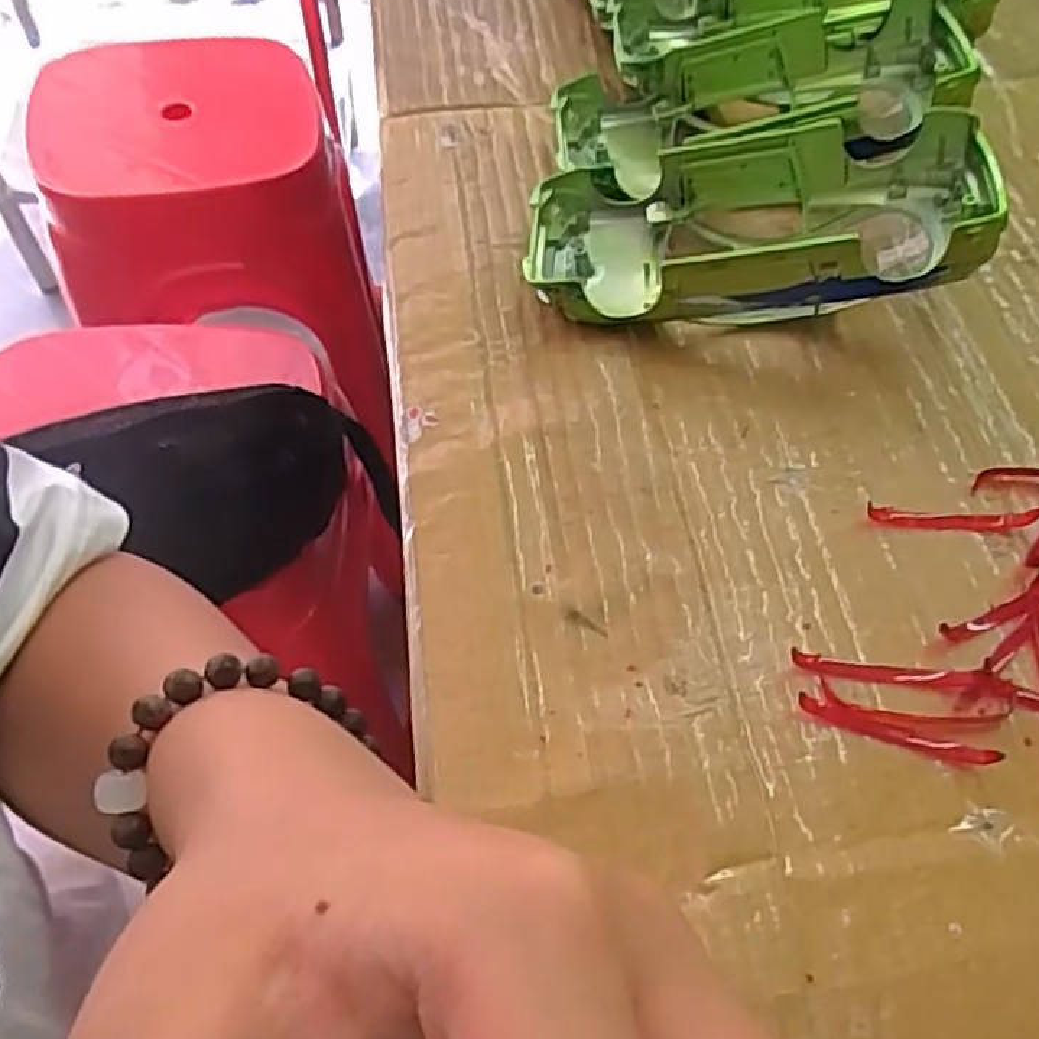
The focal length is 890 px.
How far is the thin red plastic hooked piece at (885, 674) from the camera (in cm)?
20.8
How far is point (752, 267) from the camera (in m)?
0.24
